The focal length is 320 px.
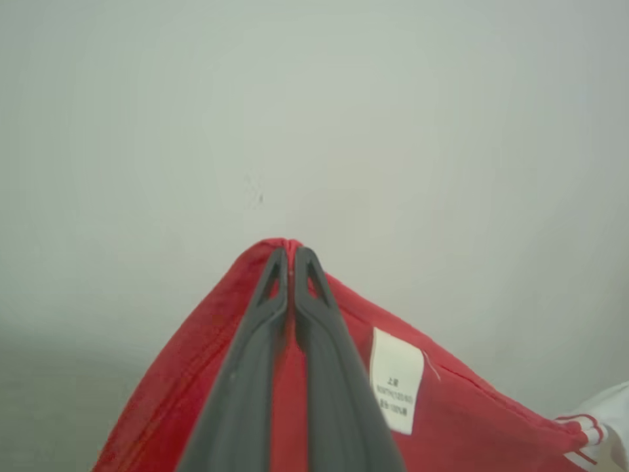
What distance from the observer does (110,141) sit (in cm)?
36.3

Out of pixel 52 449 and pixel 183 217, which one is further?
pixel 183 217

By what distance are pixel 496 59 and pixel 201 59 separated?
0.411 meters

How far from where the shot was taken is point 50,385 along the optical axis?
295mm

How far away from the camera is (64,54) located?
321mm

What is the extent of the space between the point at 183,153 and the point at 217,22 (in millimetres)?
155

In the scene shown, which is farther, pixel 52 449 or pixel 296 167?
pixel 296 167

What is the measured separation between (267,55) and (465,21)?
0.273 meters

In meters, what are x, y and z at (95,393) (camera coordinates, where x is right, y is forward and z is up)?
(-0.237, 0.309, -0.171)

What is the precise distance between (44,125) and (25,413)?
30.9 cm

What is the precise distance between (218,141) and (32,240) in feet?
0.879

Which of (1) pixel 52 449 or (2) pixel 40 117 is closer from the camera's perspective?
(1) pixel 52 449

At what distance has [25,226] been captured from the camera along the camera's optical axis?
352 mm

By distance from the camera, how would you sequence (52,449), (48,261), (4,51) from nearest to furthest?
1. (52,449)
2. (4,51)
3. (48,261)

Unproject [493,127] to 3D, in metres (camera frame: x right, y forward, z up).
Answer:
(0.268, 0.495, 0.163)

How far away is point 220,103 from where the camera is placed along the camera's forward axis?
38.9 cm

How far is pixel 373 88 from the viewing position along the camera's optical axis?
0.429m

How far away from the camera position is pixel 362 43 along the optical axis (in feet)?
1.330

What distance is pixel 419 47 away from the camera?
1.410 ft

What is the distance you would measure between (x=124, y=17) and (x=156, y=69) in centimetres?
6.1

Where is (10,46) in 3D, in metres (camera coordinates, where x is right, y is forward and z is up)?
(-0.324, 0.300, 0.205)

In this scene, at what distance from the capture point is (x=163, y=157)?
38.5 cm

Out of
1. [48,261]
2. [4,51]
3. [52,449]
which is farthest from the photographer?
[48,261]
